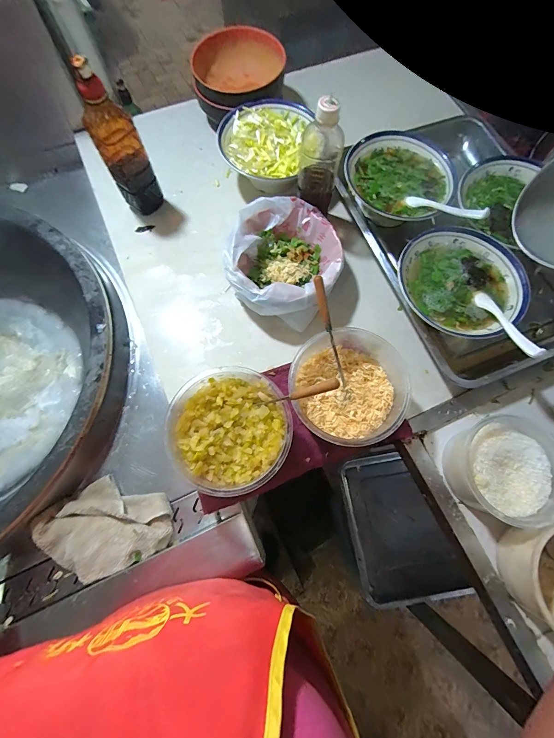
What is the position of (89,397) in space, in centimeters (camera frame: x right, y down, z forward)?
(-29.3, 4.5, 48.6)

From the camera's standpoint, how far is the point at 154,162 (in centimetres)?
60.9

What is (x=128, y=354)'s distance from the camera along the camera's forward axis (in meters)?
0.566

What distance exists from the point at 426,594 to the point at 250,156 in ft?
3.400

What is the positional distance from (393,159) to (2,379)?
0.859 metres

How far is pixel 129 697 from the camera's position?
196 millimetres

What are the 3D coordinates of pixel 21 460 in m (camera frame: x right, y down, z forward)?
(-0.475, 0.171, 0.577)

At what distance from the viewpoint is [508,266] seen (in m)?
0.500

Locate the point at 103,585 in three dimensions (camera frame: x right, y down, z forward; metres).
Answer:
(-0.235, 0.295, 0.422)

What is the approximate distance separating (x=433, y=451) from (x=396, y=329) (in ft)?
0.674

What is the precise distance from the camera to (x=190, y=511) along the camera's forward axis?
500 mm

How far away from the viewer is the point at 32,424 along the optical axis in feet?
1.968

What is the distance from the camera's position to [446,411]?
48.4 cm

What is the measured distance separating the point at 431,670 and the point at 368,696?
24.1 cm

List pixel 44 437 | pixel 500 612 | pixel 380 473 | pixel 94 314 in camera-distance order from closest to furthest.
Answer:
pixel 500 612
pixel 94 314
pixel 44 437
pixel 380 473

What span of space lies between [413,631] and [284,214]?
1.450 metres

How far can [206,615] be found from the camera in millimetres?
266

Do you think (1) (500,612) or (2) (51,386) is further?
(2) (51,386)

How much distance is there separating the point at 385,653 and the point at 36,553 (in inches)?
49.17

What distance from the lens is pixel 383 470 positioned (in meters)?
0.854

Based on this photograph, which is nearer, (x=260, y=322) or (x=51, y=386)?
(x=260, y=322)

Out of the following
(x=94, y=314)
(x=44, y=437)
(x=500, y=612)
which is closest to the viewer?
(x=500, y=612)

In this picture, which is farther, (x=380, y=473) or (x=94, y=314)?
(x=380, y=473)
